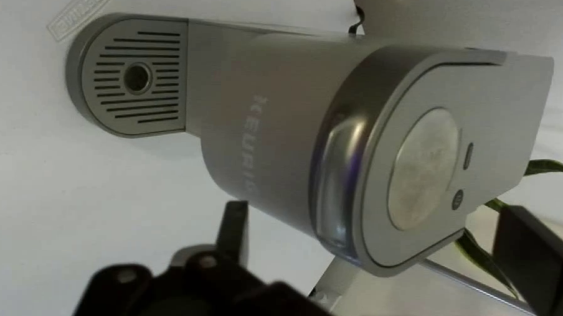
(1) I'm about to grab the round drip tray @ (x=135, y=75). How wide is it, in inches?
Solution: 4 in
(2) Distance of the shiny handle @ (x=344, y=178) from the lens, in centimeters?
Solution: 19 cm
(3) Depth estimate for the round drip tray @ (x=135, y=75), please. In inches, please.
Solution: 17 in
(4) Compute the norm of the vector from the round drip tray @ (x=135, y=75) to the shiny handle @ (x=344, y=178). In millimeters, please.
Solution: 296 mm
